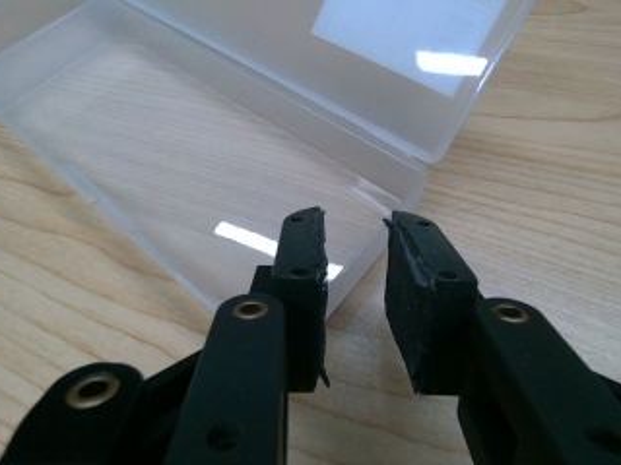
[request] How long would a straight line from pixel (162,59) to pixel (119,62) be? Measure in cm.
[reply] 2.0 cm
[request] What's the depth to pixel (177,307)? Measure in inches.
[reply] 5.1 in
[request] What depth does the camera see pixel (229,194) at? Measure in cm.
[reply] 14.4 cm
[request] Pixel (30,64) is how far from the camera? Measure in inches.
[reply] 7.6 in
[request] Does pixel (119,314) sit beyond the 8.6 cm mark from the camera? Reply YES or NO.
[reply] YES
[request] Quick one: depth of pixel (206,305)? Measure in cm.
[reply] 12.5 cm
